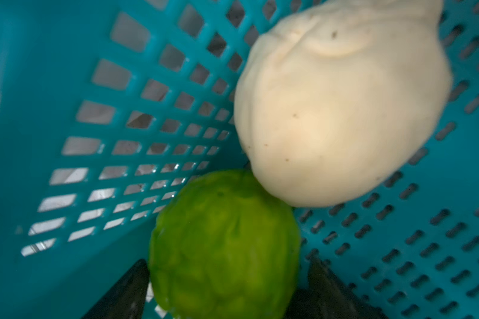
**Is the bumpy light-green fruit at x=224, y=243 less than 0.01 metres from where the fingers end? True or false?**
False.

